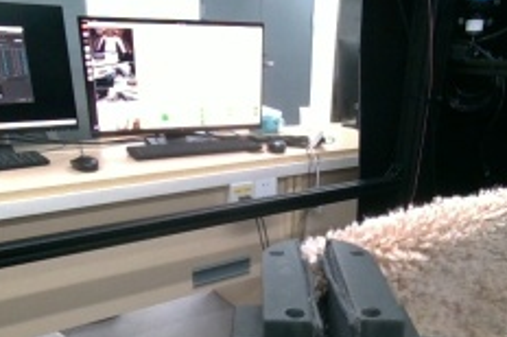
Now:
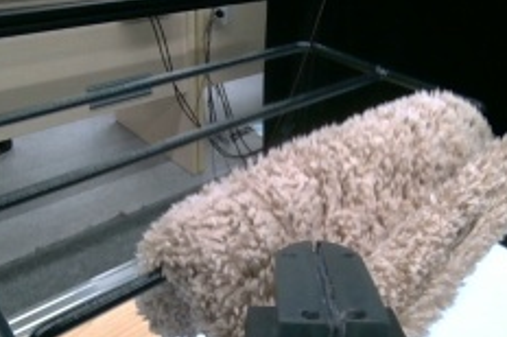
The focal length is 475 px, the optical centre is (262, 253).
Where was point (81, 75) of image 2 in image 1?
[190, 259]
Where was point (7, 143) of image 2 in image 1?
[118, 315]
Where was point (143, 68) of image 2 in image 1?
[242, 251]
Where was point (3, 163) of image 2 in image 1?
[110, 327]
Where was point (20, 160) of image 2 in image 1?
[125, 326]
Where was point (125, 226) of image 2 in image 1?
out of view
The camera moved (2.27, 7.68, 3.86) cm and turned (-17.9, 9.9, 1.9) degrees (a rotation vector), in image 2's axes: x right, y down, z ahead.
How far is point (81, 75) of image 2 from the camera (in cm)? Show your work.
In image 1: (190, 259)
Lens distortion: small
Without the rotation = (190, 259) rotated by (17.9, -9.9, -1.9) degrees = (94, 107)
Shift in y = 107 − 75 = 32 px
Pixels from centre = 107 − 253 = -146 px
Depth = (focal length × move down − pixels from centre × move ahead) / shift = (475 × 7.68 − (-146) × 3.86) / 32 = (3648 − (-563.56)) / 32 = 4211.56 / 32 = 131.6 cm
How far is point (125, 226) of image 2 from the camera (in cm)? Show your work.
In image 1: out of view, so can't triangulate
Estimated depth ≈ 149.5 cm
